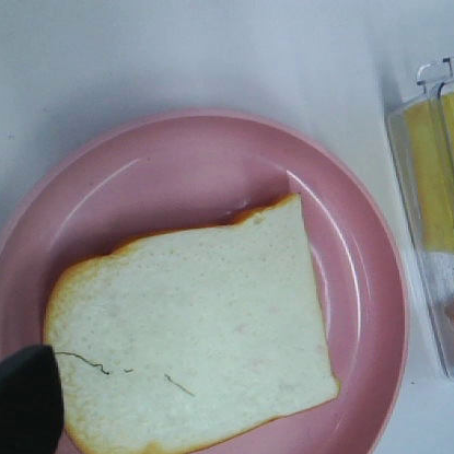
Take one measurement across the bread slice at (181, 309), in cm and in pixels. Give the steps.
Actual size: about 10.2 cm
Edge pixels: (160, 235), (220, 441)
Size in the image = sqrt((220 - 160)^2 + (441 - 235)^2) = 215 px
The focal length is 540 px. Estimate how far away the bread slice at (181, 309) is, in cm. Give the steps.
Depth = focal length * actual size / size in the image = 540 * 10.2 / 215 = 25.6 cm
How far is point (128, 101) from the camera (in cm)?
25.9
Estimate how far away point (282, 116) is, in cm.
29.3
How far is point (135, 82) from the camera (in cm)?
26.0
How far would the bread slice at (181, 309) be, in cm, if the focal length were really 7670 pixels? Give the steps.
Depth = focal length * actual size / size in the image = 7670 * 10.2 / 215 = 363.9 cm
